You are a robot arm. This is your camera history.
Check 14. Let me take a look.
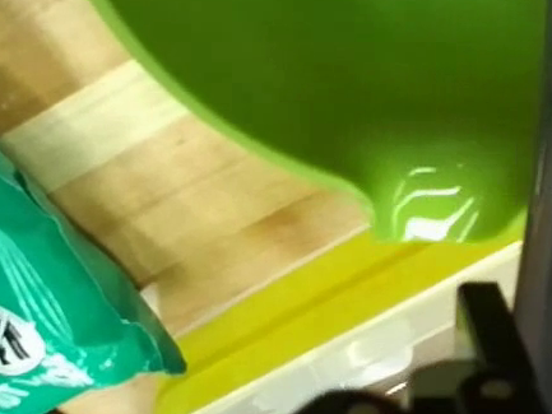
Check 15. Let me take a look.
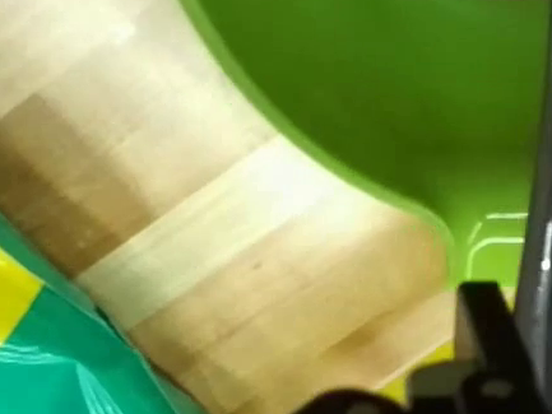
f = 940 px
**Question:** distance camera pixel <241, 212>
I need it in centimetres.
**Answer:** 30

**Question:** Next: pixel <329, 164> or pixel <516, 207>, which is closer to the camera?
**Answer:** pixel <329, 164>

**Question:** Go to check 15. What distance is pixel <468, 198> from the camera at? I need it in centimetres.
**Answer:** 21

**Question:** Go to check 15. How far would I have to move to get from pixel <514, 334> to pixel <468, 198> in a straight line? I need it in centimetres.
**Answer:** 7

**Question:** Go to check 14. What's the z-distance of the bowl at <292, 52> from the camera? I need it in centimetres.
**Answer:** 22

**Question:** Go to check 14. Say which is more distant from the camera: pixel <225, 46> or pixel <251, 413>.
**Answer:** pixel <251, 413>

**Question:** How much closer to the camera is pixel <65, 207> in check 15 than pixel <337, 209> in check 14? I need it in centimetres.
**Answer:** 6

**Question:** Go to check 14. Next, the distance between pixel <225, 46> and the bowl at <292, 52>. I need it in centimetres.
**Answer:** 2

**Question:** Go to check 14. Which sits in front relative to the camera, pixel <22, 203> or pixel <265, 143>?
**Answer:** pixel <265, 143>

